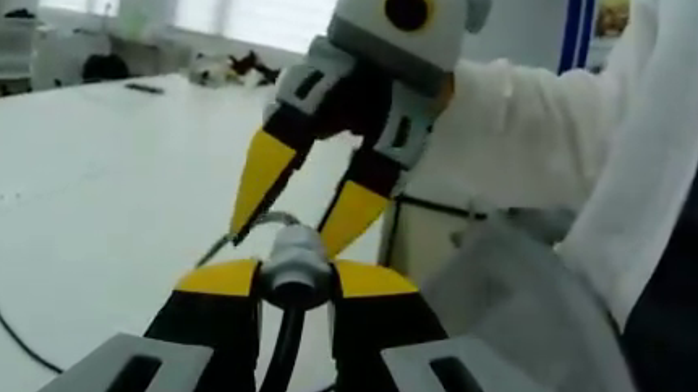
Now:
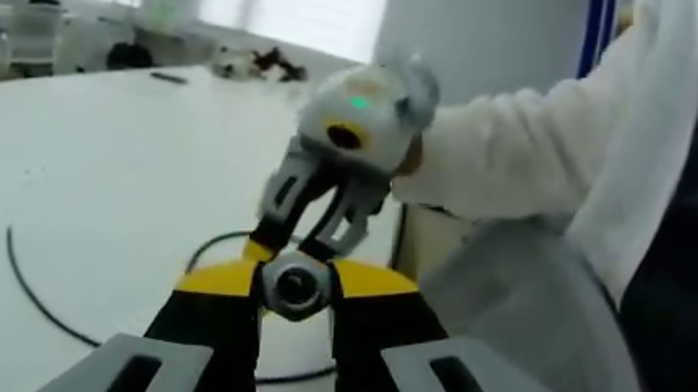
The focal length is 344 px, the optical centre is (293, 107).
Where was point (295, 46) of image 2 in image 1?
[272, 48]
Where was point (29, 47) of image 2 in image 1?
[6, 63]
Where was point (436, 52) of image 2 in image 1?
hidden
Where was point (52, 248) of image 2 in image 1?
[29, 276]
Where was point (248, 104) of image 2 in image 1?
[226, 111]
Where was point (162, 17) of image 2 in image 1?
[138, 25]
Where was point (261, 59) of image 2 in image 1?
[238, 63]
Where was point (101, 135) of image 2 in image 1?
[75, 152]
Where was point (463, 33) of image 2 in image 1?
hidden
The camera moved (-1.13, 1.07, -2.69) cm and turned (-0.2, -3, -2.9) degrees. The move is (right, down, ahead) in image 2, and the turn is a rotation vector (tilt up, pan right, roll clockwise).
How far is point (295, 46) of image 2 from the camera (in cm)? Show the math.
In image 1: (272, 48)
Lens distortion: small
Without the rotation = (272, 48) rotated by (0.2, 3, 2.9) degrees = (293, 46)
Disparity in x = 293 - 295 = -2 px, too small to triangulate
Depth by eye: about 270.4 cm
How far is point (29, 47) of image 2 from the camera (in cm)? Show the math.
In image 1: (6, 63)
Lens distortion: too large to triangulate
Depth by eye: about 228.5 cm
